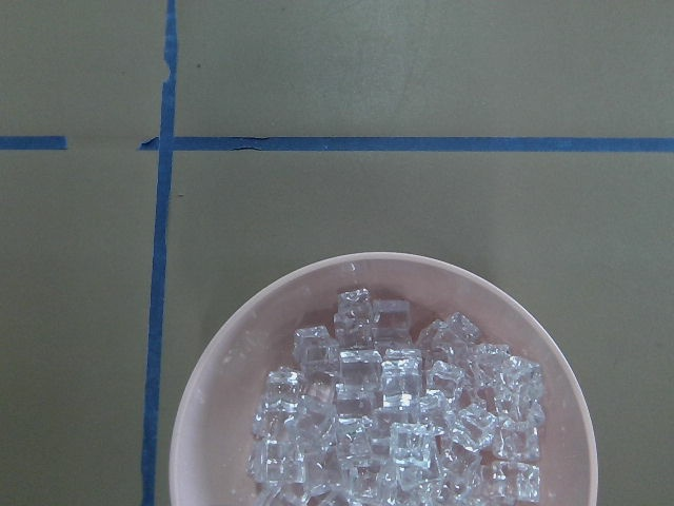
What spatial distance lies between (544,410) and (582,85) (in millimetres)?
234

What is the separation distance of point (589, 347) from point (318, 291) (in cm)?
19.9

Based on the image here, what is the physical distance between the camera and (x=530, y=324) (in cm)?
24.1

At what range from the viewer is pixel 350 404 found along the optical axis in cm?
28.7

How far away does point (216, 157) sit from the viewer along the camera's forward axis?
0.349m

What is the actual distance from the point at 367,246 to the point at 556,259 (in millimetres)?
133

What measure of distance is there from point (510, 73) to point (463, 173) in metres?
0.082

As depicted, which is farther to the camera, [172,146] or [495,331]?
[172,146]

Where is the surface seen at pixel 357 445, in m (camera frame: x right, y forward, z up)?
(0.011, 0.281, -0.112)

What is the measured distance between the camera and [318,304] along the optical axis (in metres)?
0.291

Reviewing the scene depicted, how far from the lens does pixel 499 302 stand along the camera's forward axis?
0.805ft

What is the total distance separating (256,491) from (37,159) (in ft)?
0.903

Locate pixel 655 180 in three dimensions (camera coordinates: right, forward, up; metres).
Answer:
(0.226, 0.345, 0.050)

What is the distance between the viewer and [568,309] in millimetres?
337

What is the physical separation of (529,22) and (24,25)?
1.228ft

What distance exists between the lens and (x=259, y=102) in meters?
0.353

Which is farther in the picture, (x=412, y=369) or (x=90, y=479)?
(x=90, y=479)

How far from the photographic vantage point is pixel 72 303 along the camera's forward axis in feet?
1.116

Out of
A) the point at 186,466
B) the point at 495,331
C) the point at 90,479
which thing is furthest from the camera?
the point at 90,479

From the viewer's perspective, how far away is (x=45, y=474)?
1.078 feet

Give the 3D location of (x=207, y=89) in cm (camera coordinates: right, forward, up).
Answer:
(-9.5, 35.4, 11.8)

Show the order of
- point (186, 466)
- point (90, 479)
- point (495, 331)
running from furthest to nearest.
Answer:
point (90, 479) → point (495, 331) → point (186, 466)

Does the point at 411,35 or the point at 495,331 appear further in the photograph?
the point at 411,35
